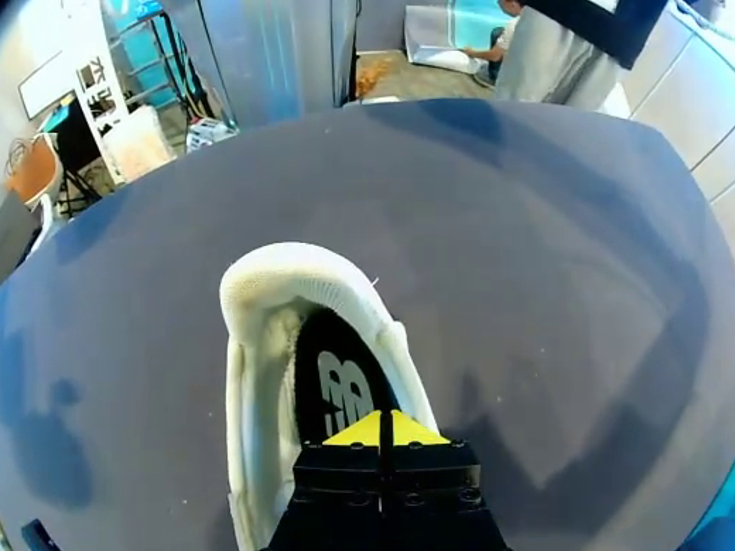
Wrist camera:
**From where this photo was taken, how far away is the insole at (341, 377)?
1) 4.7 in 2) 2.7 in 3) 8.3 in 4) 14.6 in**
1) 4.7 in

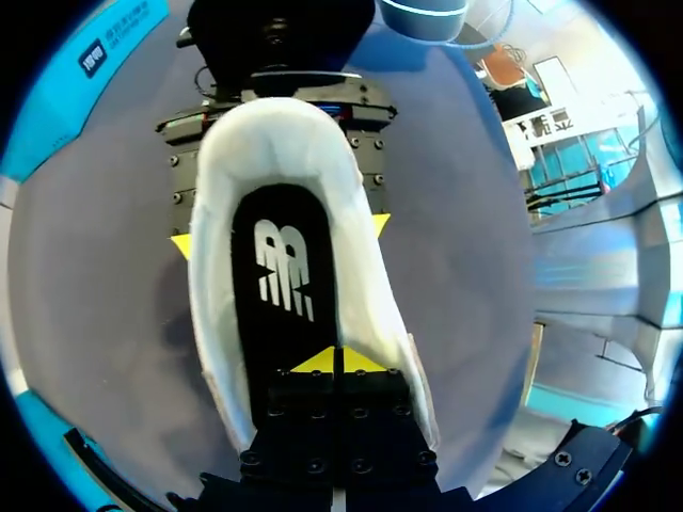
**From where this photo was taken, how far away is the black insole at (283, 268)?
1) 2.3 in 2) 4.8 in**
2) 4.8 in

